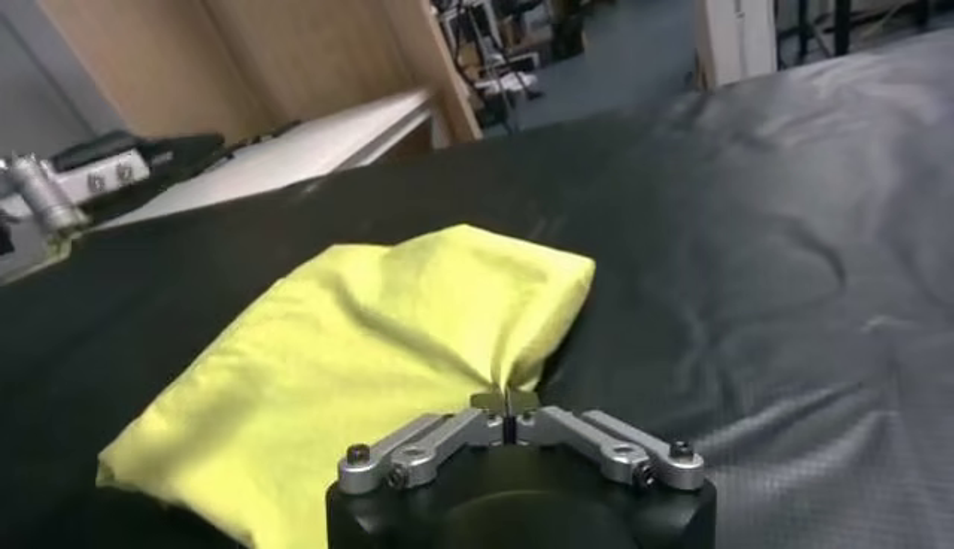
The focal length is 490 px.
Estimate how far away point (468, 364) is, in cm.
25.2
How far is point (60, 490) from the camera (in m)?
0.331
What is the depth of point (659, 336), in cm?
25.7
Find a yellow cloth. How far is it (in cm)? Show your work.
Position in the image: (419, 322)
Edge pixels: (184, 505), (524, 241)
Apparent size = sqrt((524 - 184)^2 + (505 - 241)^2) = 430 px
Physical size: about 21.1 cm
Depth = focal length * physical size / apparent size = 490 * 21.1 / 430 = 24.0 cm
